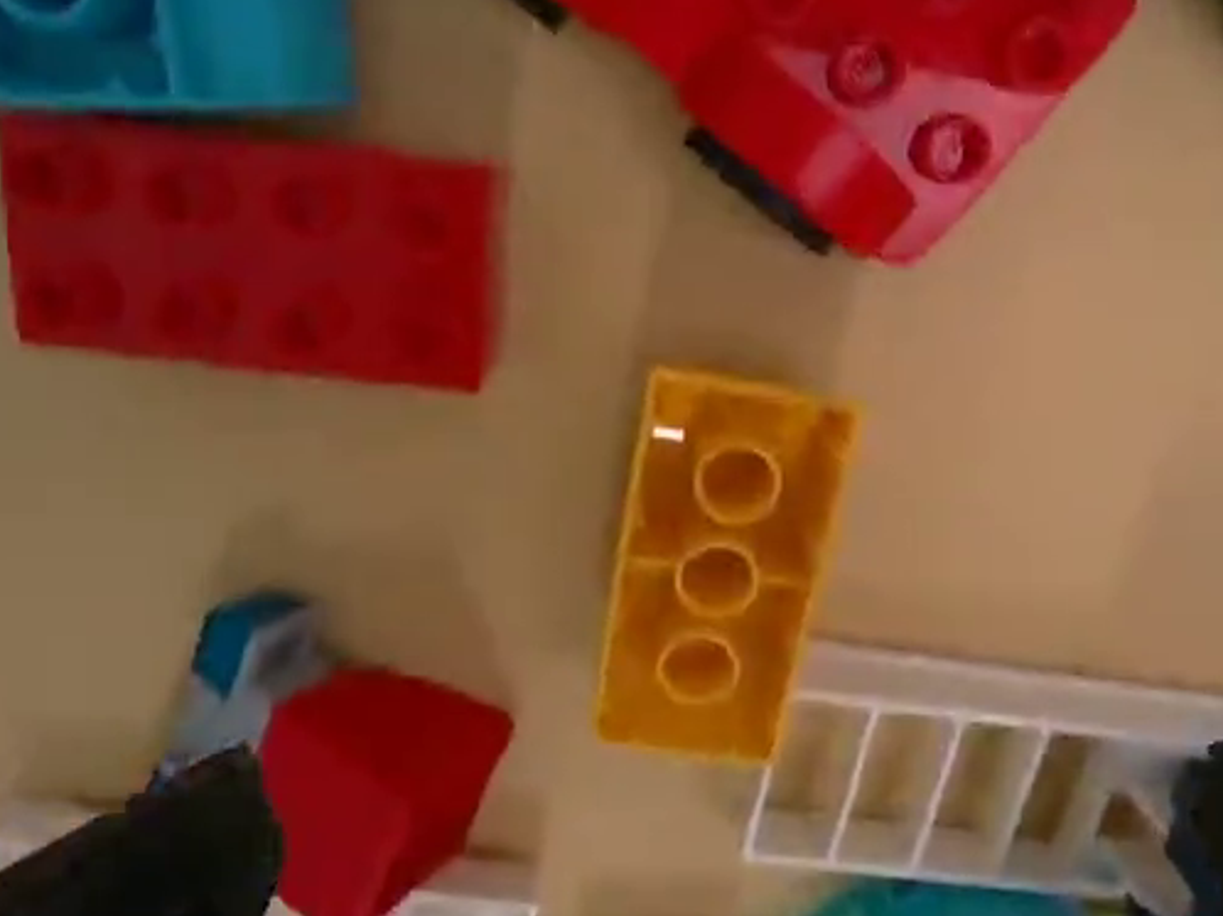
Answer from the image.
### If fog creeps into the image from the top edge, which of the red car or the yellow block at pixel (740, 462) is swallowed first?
The red car

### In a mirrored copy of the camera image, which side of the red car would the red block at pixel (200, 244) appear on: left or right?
Right

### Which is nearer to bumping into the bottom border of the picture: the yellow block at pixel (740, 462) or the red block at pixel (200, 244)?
The yellow block

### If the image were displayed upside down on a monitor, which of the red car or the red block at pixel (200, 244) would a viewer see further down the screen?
The red car

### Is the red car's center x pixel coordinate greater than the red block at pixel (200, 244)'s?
Yes

